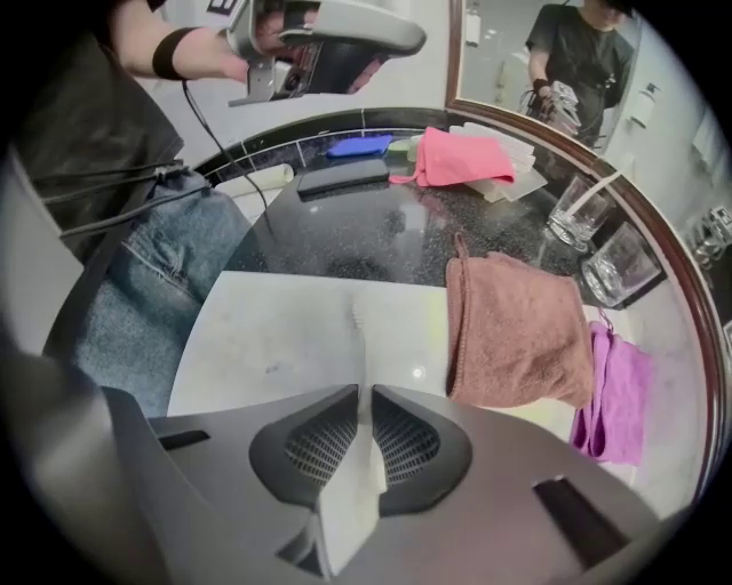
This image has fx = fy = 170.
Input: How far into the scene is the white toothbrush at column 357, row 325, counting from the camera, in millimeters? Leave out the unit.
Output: 150
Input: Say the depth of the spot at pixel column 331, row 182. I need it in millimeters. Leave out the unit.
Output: 261
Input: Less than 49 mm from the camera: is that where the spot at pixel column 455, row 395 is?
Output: No
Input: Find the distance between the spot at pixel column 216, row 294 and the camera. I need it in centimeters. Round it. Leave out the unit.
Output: 19
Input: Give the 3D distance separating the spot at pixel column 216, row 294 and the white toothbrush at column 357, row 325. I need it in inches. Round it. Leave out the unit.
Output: 8
